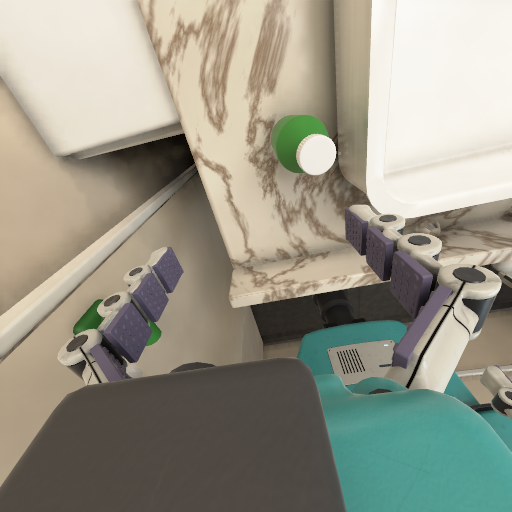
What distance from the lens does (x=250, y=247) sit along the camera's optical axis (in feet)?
1.461

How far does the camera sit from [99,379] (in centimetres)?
7.2

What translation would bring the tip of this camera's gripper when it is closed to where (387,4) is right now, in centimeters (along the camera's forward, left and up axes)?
(2.4, -10.3, 19.0)

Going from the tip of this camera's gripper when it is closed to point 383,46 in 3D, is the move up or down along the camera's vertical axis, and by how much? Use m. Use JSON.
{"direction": "up", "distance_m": 0.169}

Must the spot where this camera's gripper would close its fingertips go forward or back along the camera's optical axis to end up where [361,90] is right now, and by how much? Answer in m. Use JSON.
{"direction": "forward", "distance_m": 0.084}

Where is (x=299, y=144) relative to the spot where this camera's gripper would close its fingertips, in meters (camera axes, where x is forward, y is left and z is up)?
(0.046, -0.038, 0.090)

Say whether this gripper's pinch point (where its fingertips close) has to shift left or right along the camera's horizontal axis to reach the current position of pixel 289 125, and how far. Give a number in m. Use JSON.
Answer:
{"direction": "right", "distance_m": 0.034}

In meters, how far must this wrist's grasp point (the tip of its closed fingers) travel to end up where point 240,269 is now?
0.321

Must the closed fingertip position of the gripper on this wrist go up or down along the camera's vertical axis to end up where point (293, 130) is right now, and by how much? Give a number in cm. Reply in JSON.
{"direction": "up", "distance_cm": 11.9}

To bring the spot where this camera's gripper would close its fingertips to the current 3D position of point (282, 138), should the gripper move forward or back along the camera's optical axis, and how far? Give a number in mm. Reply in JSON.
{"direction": "forward", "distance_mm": 86}

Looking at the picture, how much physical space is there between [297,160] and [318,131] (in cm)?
4.4

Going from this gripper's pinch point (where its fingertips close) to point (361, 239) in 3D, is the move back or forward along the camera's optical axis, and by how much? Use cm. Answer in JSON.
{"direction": "back", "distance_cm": 2.8}

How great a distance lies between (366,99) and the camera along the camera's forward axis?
0.227m

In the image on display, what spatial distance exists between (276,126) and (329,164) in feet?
0.491

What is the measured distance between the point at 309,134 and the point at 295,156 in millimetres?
23

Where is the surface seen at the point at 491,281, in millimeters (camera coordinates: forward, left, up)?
(66, -71, -8)

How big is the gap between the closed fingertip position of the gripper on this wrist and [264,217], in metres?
0.268

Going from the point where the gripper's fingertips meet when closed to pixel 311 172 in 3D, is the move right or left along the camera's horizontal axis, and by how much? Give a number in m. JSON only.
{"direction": "right", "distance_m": 0.048}

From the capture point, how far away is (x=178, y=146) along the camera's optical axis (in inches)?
36.50

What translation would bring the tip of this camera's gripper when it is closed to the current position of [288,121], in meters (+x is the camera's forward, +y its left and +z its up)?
(0.088, -0.034, 0.136)
